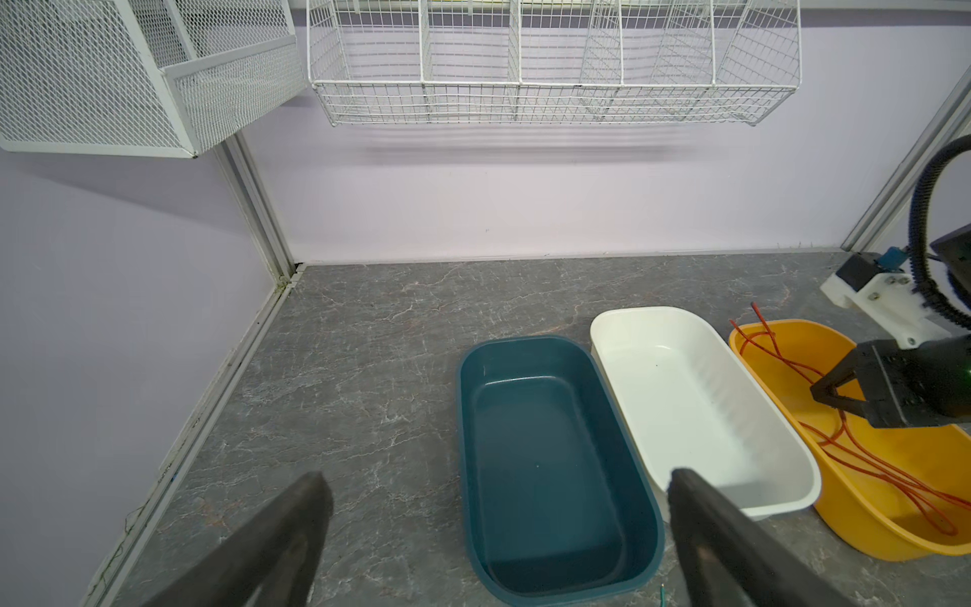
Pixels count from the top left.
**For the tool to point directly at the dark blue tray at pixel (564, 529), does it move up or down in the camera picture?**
Down.

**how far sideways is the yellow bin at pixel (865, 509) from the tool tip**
32.3 centimetres to the right.

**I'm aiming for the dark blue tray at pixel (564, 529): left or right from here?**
Right.

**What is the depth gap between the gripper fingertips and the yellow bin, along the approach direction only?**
12.1 centimetres.

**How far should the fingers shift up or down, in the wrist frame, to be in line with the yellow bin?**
19.5 centimetres down.

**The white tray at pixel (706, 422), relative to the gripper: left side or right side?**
Right.

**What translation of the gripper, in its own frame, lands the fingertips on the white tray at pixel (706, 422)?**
26.6 centimetres to the right, then 22.5 centimetres down, then 24.5 centimetres forward.

